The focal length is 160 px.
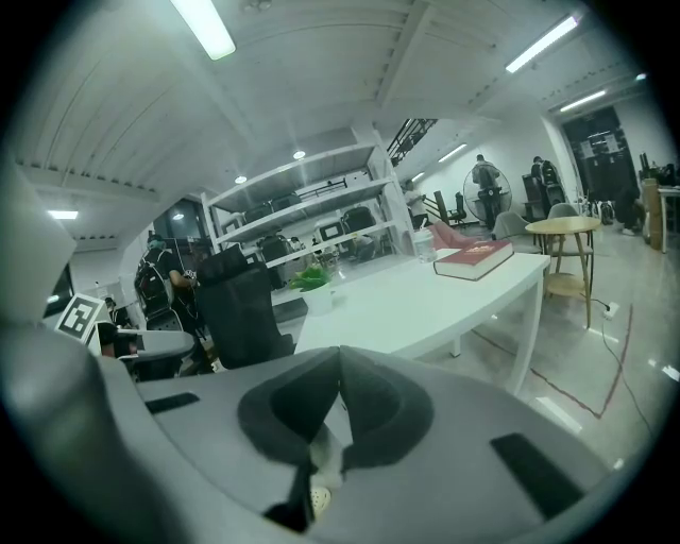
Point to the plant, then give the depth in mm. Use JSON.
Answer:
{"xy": [312, 284], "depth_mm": 510}

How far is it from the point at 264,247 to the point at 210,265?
781mm

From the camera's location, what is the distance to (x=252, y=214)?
149.2 centimetres

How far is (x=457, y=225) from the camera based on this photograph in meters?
4.287

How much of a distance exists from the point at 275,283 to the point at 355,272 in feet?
5.347

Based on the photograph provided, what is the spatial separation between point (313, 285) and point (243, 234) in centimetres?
139.7

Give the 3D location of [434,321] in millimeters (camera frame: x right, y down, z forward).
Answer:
(196, 105, 293)

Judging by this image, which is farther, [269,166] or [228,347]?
[269,166]

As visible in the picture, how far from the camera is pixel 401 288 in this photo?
0.533m

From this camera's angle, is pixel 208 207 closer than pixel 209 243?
Yes

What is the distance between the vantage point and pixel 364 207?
1.595 meters

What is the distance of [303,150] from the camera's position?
216.7 centimetres

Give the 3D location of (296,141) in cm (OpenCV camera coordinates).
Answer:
(-62.3, -192.9, 199.0)

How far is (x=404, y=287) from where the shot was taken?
1.734 feet

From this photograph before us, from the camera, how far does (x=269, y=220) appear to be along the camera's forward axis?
1404mm

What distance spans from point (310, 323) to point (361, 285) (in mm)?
318

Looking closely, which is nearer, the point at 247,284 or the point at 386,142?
the point at 247,284

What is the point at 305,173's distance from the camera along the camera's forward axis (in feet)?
5.261
